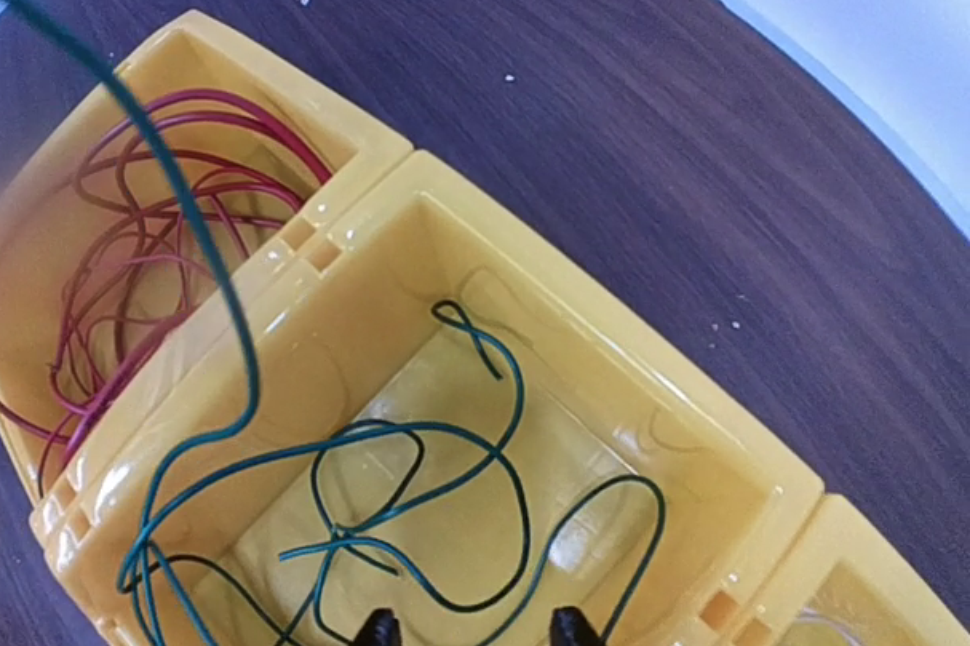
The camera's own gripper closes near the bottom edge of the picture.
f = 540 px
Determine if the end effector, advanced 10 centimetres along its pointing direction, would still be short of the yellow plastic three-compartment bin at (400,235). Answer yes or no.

no

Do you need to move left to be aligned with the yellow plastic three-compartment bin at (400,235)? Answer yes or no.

yes

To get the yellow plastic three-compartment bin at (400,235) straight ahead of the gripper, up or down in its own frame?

up

